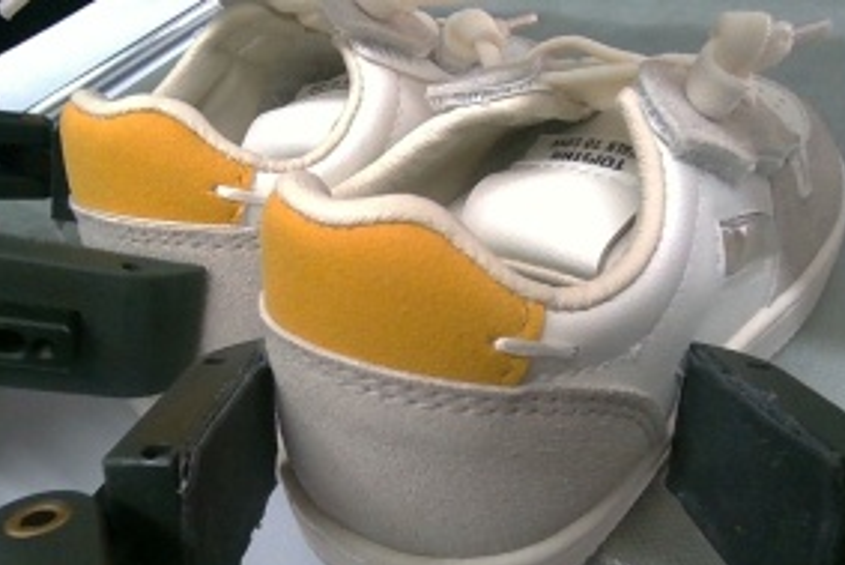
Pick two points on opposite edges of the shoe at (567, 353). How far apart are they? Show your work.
True size: about 7.4 cm
Edges: (526, 78), (596, 545)
Size in pixels = sqrt((596 - 526)^2 + (545 - 78)^2) = 472 px
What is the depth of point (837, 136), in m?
0.18
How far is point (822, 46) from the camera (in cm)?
21.6
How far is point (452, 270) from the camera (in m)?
0.08
